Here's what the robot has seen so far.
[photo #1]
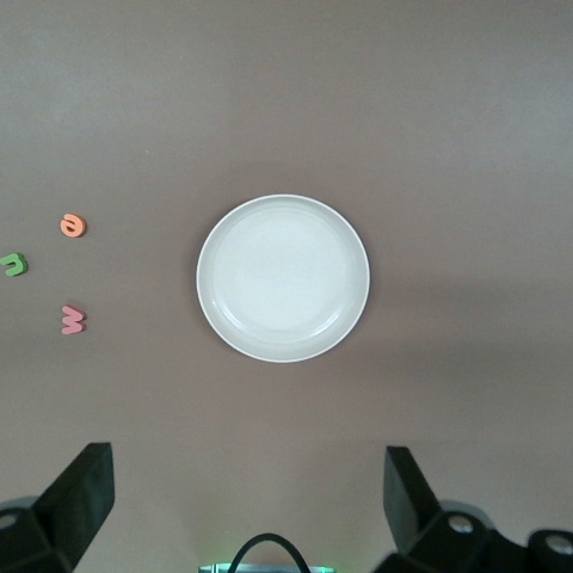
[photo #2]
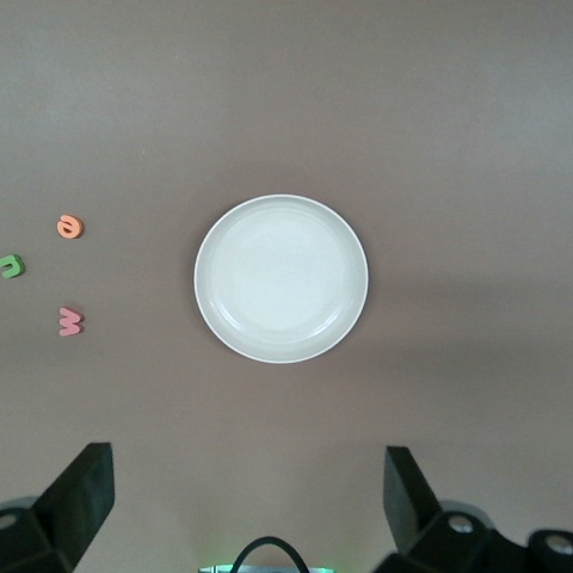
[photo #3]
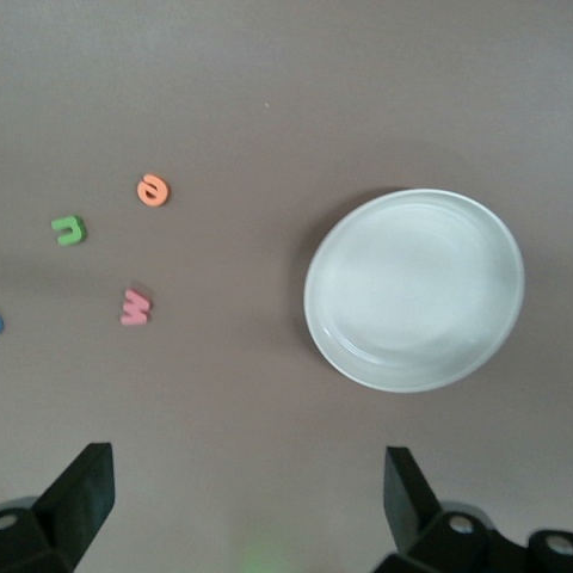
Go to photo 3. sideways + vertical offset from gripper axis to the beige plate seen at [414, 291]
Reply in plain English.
Shift it 5.4 in to the right and 1.0 in up.
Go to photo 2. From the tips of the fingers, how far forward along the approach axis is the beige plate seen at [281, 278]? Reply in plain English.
I'd say 15.4 in.
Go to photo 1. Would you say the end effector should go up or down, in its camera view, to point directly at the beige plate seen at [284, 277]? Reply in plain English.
That's a move up.
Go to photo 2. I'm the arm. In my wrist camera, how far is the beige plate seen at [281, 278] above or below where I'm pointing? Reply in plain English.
Target offset 1.0 in up.
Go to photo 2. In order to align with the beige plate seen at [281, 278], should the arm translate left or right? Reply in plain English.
Easy: right.
